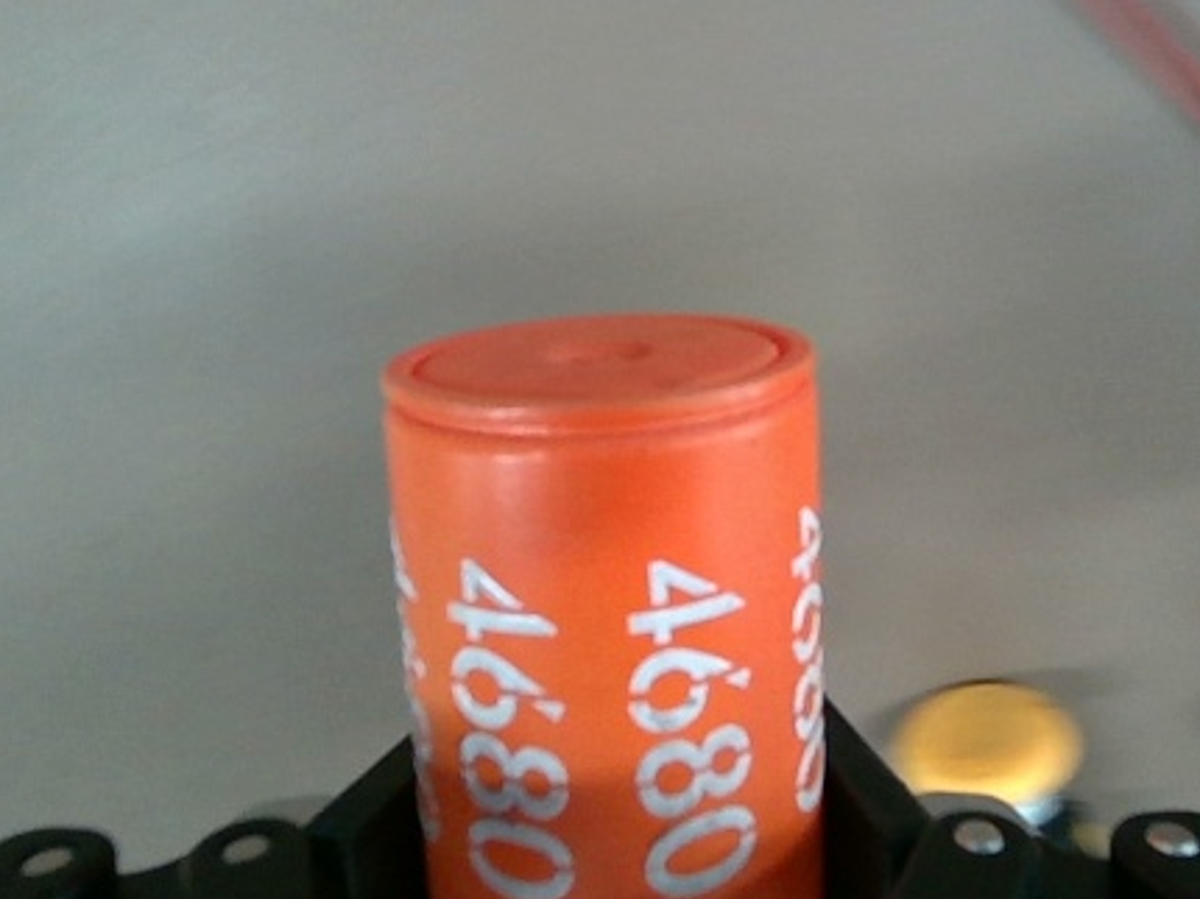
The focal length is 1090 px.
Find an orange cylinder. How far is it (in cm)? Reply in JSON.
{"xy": [606, 478], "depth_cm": 9.3}
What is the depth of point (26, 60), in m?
0.24
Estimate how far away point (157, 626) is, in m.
0.28
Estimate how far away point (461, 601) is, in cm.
9.9
